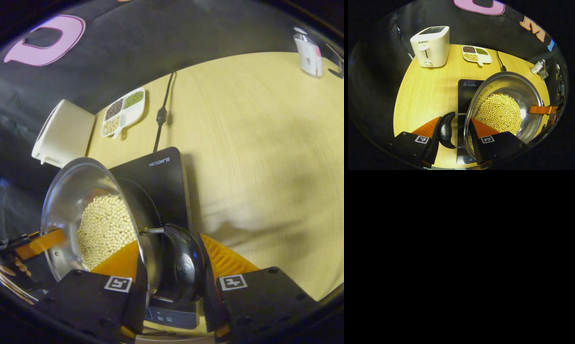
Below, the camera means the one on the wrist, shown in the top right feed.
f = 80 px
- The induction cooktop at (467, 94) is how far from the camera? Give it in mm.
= 208
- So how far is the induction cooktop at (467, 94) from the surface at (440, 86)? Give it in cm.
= 10.8
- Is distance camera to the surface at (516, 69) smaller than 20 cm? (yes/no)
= No
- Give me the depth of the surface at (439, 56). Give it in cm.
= 25.0
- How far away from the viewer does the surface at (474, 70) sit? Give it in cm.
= 32.0
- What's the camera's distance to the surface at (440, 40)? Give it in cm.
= 19.2
